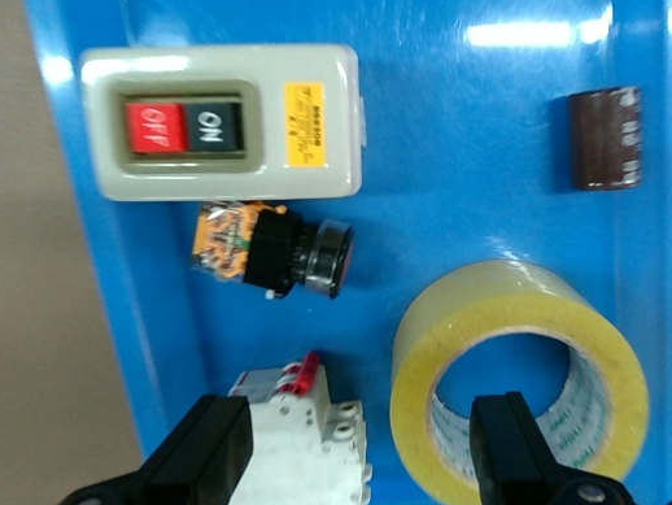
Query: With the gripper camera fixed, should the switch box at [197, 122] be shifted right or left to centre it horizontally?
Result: Right.
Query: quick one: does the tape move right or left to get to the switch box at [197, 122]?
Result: Left.
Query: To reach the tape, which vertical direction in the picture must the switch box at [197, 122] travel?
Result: Down.
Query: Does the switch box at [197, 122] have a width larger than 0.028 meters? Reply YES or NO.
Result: YES.
